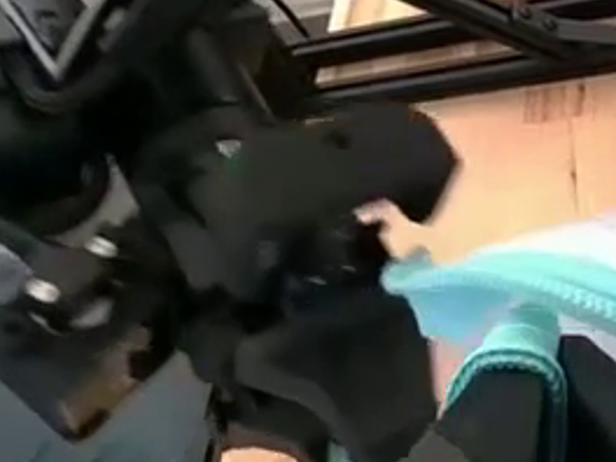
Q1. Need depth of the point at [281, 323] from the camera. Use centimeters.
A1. Approximately 20.9 cm.

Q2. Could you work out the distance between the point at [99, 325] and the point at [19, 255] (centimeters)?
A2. Approximately 2.7 cm.

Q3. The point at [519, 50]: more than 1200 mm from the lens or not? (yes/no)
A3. No.

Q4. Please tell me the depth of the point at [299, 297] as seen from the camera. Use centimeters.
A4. Approximately 20.8 cm.

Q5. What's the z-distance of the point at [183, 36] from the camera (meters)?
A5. Approximately 0.227 m.

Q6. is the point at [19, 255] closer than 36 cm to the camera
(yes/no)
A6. Yes.

